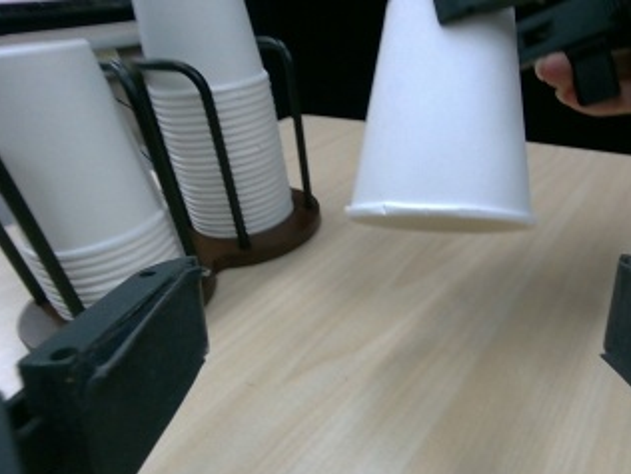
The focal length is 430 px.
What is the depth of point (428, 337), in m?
0.222
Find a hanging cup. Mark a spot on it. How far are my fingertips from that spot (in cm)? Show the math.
Where the fingertips would meet: pixel (408, 269), depth ≈ 11.4 cm
Hanging cup: pixel (448, 109), depth ≈ 15.1 cm
Forward = object depth − fingertip depth = 15.1 − 11.4 = 3.7 cm
Right of the fingertips ≈ 1.7 cm
Down from the fingertips ≈ -5.3 cm
Total distance = √(forward² + right² + down²) = √(3.7² + 1.7² + (-5.3)²) = 6.7 cm
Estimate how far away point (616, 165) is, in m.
0.392
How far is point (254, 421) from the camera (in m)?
0.186
